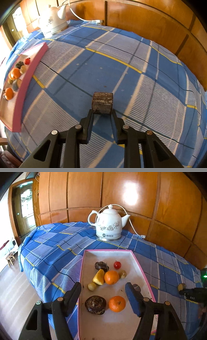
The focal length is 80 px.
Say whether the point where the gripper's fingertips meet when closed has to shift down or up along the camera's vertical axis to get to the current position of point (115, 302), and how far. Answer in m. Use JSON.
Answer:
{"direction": "down", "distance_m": 0.050}

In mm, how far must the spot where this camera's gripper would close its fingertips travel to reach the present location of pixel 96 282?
71

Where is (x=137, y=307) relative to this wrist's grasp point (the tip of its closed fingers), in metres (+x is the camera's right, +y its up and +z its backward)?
(0.035, -0.010, 0.066)

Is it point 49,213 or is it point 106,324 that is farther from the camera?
point 49,213

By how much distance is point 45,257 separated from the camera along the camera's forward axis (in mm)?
279

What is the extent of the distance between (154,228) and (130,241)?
21.8 cm

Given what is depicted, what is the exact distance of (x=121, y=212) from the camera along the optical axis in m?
0.467

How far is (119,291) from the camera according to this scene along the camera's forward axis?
205 mm

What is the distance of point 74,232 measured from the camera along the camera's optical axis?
49.7 centimetres

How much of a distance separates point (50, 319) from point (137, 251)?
41.9 cm

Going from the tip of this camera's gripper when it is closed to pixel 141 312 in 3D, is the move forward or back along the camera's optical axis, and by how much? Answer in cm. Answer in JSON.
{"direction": "back", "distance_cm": 7.4}

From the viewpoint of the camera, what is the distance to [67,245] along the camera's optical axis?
36.0 centimetres

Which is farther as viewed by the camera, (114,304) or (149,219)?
(149,219)

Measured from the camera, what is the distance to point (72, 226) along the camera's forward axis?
23.52 inches

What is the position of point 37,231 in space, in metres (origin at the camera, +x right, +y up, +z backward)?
(-0.622, 0.293, -0.526)

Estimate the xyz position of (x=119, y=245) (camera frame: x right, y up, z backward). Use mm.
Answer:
(83, 87, -389)

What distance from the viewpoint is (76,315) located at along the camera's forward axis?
6.15 inches

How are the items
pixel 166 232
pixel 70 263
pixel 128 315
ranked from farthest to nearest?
pixel 166 232
pixel 70 263
pixel 128 315

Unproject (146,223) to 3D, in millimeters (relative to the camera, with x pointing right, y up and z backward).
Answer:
(293, 259, -432)

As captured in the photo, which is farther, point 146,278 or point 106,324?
point 146,278

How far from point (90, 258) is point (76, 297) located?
0.223 meters

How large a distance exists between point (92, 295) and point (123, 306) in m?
0.088

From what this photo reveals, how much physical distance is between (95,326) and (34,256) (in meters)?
0.417

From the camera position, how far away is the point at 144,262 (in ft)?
1.001

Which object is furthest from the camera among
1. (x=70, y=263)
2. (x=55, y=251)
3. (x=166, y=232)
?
(x=166, y=232)

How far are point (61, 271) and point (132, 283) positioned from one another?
238 mm

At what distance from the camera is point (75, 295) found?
8.4cm
